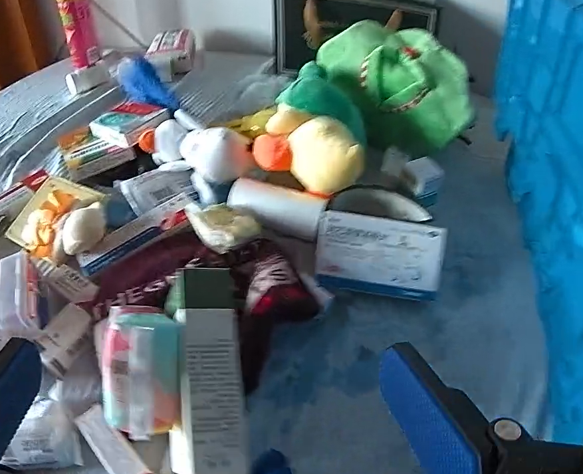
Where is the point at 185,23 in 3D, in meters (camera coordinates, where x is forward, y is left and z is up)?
(0.766, 0.208, 0.456)

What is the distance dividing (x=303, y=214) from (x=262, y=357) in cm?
14.8

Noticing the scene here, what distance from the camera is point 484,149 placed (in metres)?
0.57

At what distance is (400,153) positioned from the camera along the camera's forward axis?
0.50 meters

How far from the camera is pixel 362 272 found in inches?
14.84

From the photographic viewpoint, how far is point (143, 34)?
31.49 inches

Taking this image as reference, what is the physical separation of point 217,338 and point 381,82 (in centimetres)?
38.8

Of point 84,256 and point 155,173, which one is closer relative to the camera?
point 84,256

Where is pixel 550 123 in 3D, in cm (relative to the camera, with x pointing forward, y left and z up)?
(31.2, -24.4, 9.8)

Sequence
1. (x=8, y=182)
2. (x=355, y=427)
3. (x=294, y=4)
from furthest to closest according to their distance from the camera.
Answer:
1. (x=294, y=4)
2. (x=8, y=182)
3. (x=355, y=427)

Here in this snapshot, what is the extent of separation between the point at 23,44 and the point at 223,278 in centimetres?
88.6

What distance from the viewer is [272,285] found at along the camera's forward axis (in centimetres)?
32.7

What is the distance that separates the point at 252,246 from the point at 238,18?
58.2cm

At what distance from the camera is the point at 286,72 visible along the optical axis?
67.7 centimetres

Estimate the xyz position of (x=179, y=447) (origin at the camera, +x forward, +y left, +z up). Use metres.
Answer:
(0.224, 0.064, -0.132)

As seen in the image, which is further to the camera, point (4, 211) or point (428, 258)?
point (4, 211)

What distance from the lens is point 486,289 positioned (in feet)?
1.30

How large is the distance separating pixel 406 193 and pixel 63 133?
506mm

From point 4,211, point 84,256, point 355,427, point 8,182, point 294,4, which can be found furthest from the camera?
point 294,4

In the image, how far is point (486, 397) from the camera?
317mm

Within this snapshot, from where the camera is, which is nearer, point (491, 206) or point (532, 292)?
point (532, 292)

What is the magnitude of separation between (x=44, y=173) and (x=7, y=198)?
6.2cm

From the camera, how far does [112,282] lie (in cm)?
33.4
